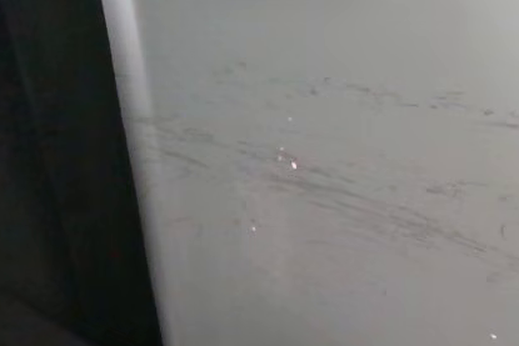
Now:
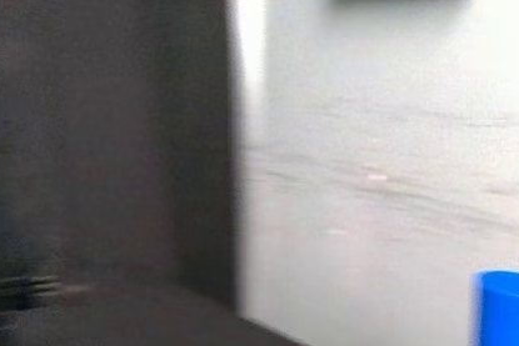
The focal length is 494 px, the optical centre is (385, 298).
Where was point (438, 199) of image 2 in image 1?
[368, 196]
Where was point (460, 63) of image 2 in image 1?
[387, 21]
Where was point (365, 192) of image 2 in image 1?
[281, 183]
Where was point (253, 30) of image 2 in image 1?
out of view
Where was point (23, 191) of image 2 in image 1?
out of view
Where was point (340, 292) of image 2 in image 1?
[263, 298]
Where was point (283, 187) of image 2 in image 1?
[185, 171]
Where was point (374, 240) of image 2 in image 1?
[296, 241]
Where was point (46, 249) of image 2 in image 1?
out of view
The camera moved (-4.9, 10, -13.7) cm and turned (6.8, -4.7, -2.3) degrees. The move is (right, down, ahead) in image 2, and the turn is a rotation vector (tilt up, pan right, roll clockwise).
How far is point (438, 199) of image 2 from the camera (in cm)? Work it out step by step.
In image 1: (368, 196)
Lens distortion: small
Without the rotation = (368, 196) rotated by (-6.8, 4.7, 2.3) degrees = (411, 256)
Parallax in y = 256 - 199 = 57 px
Pixels from centre = 256 - 298 = -42 px
Depth = (focal length · move down - pixels from centre · move ahead) / parallax = (494 · 10 - (-42) · (-13.7)) / 57 = (4940 - 575.4) / 57 = 4364.6 / 57 = 76.6 cm
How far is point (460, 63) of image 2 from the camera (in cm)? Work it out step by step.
In image 1: (387, 21)
Lens distortion: small
Without the rotation = (387, 21) rotated by (-6.8, 4.7, 2.3) degrees = (436, 94)
Parallax in y = 94 - 63 = 31 px
Pixels from centre = 94 - 298 = -204 px
Depth = (focal length · move down - pixels from centre · move ahead) / parallax = (494 · 10 - (-204) · (-13.7)) / 31 = (4940 - 2794.8) / 31 = 2145.2 / 31 = 69.2 cm
